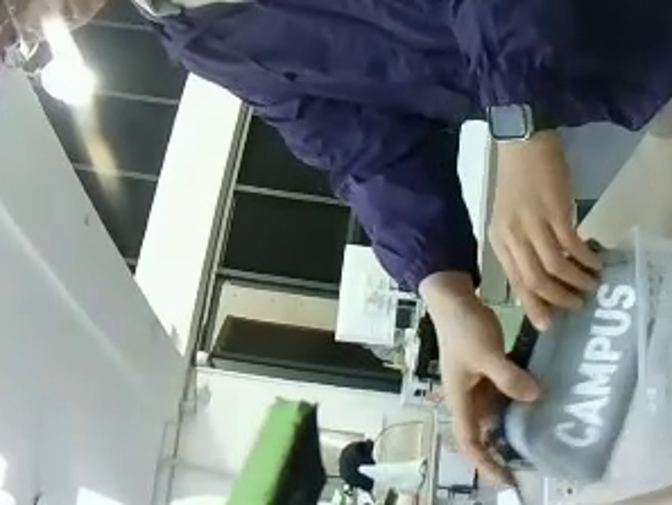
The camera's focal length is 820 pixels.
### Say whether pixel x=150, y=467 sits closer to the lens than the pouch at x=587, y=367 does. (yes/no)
No.

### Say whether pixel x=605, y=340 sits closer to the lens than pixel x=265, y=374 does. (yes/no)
Yes.

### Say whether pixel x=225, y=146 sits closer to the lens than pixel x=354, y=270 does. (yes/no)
No.

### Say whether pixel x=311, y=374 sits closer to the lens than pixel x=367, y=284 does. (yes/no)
No.

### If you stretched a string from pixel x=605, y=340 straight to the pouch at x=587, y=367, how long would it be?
~3 cm.

